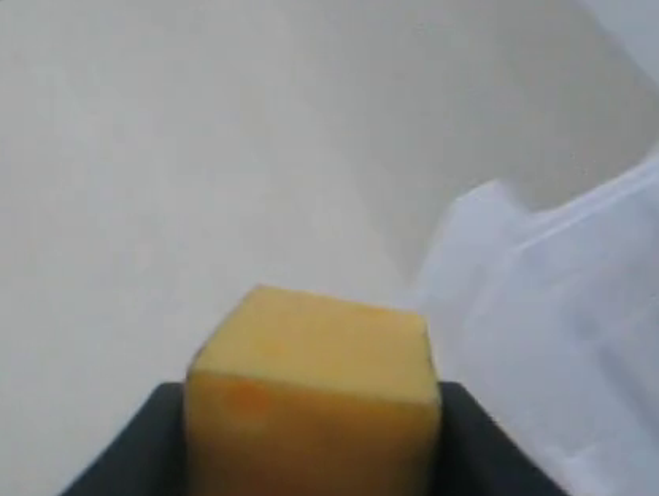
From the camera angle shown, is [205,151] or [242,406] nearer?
[242,406]

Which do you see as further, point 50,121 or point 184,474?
point 50,121

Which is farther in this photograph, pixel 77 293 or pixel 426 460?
pixel 77 293

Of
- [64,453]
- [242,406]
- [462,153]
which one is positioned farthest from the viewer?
[462,153]

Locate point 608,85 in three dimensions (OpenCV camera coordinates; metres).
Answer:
(0.199, -0.116, 0.561)

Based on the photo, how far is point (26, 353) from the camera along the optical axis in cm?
39.1

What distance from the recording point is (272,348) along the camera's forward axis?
0.361 ft

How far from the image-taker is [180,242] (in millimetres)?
444

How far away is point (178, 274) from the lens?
17.07 inches

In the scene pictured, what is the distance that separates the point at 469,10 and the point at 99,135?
0.296 metres

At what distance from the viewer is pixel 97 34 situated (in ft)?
1.691

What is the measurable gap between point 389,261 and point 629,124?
8.32 inches

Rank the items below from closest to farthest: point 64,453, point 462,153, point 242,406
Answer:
point 242,406, point 64,453, point 462,153

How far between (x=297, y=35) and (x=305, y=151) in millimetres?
104

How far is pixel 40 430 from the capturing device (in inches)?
14.71

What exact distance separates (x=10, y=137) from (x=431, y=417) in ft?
1.369

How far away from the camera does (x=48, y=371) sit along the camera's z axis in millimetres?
390

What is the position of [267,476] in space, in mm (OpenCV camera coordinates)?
(-8, 30, 104)

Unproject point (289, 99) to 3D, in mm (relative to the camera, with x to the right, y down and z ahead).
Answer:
(-26, -99, 518)

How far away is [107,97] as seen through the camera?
1.603 ft

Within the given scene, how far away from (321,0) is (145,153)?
0.193m

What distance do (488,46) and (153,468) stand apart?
0.530 m

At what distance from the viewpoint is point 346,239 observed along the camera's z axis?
0.466 meters
